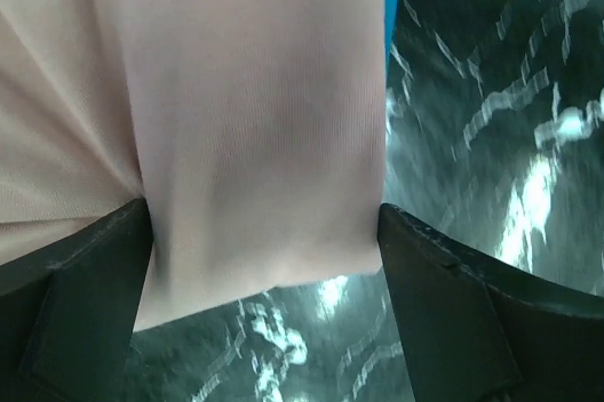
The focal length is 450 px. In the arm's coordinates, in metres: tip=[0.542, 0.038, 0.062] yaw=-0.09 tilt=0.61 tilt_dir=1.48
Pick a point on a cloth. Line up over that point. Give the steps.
Cloth: pixel (122, 39)
Going straight down, the gripper lands at: (267, 214)
Offset right in the picture ≈ -0.042 m
Offset up in the picture ≈ 0.056 m
Picture right, in the arm's axes = (cos(yaw), sin(yaw)) = (cos(-0.09), sin(-0.09)) = (0.996, -0.090)
Picture up, in the arm's axes = (-sin(yaw), cos(yaw)) = (0.090, 0.996)
Move = offset right * picture right + offset up * picture up = -0.042 * (0.996, -0.090) + 0.056 * (0.090, 0.996) = (-0.037, 0.060) m
Target = tip + move = (0.542, 0.038) + (-0.037, 0.060) = (0.505, 0.098) m
Length of the move = sqrt((-0.037)^2 + 0.060^2) = 0.070 m
Already lined up (within 0.02 m)? 0.070 >= 0.02, so no
